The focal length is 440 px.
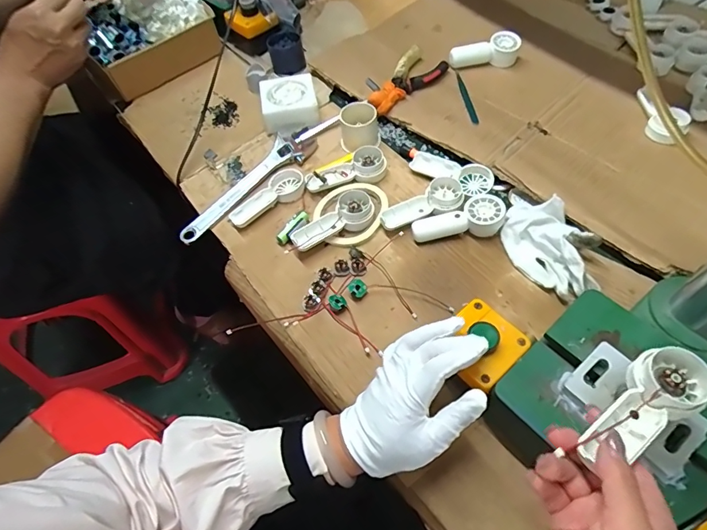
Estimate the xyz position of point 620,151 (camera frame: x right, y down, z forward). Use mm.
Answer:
(360, -154, 596)

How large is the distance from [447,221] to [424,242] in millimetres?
38

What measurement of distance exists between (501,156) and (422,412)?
38.3 centimetres

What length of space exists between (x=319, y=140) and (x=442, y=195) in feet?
0.68

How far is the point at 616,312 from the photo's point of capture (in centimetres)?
41.5

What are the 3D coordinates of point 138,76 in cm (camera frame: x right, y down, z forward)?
(-34.5, -30.2, 70.7)

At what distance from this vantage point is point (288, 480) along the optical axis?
38.6 cm

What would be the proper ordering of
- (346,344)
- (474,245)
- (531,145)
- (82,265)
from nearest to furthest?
(346,344), (474,245), (531,145), (82,265)

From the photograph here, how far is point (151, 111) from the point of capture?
70.5cm

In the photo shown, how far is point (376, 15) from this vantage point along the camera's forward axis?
83.0 centimetres

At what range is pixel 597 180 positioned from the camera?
1.854 feet

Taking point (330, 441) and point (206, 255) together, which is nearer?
point (330, 441)

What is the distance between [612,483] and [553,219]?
323 mm

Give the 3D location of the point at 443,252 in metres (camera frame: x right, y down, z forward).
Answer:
(0.108, -0.015, 0.530)

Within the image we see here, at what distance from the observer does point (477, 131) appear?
0.63 meters

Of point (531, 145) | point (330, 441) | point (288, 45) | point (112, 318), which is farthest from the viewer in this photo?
point (112, 318)

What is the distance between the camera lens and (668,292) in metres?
0.42

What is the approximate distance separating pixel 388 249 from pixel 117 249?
0.56m

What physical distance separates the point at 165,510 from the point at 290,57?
0.66 metres

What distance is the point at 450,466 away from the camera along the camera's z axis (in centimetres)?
40.4

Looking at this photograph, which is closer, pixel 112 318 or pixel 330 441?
pixel 330 441

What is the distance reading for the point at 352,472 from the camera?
392 millimetres

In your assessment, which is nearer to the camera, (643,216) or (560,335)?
(560,335)
